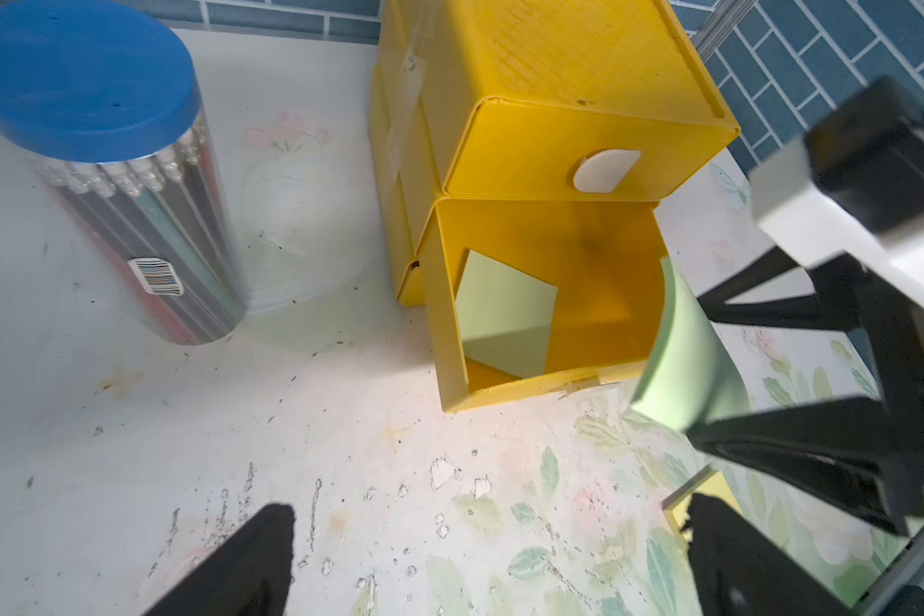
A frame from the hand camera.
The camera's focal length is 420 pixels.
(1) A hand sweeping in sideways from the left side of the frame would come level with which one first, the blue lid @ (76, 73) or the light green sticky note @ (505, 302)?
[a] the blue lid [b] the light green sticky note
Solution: a
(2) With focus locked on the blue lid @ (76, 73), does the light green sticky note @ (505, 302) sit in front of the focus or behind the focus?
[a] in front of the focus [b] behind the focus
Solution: b
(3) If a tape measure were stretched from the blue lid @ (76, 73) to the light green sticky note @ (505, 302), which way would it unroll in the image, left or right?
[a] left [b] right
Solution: b
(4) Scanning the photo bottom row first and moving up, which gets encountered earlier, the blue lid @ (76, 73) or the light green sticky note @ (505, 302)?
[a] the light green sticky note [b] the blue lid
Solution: a
